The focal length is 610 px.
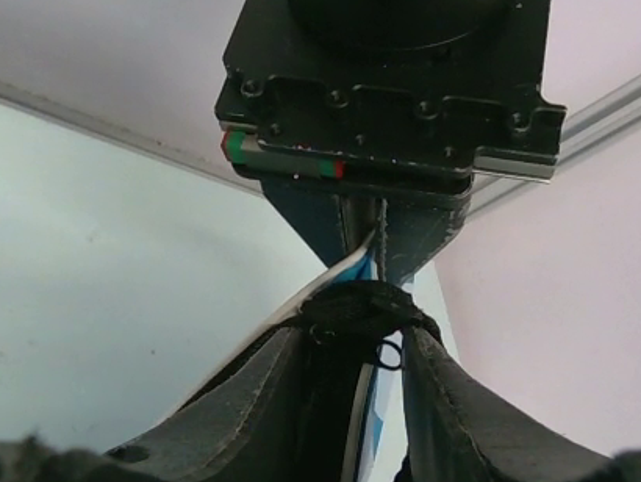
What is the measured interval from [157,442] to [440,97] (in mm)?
94

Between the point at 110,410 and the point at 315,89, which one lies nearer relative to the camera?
the point at 315,89

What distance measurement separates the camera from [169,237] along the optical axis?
1.354ft

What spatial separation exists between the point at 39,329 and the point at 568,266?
0.442m

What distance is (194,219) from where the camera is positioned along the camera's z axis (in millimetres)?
437

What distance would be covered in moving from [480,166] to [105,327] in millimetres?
271

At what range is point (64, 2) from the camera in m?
0.382

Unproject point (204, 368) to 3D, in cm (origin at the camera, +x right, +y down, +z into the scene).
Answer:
(-7.2, 8.0, 38.3)

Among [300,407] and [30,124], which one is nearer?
[300,407]

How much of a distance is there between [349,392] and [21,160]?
0.296 metres

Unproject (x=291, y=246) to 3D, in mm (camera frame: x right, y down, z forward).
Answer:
(-23, 5, 497)

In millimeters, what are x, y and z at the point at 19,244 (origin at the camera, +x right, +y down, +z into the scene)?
(-162, 2, 338)

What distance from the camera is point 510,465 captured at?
67 millimetres

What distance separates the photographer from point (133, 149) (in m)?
0.426

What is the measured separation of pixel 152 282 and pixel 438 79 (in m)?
0.286

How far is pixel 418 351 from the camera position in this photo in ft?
0.401

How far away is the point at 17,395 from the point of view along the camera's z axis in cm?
30.0

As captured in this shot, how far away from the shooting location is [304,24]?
0.146 meters

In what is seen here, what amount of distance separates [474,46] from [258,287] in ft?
1.076

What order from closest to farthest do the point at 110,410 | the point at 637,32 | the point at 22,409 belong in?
the point at 22,409 < the point at 110,410 < the point at 637,32

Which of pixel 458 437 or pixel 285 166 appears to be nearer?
pixel 458 437

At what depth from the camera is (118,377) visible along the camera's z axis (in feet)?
1.114

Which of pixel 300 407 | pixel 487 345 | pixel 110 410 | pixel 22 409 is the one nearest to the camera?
pixel 300 407
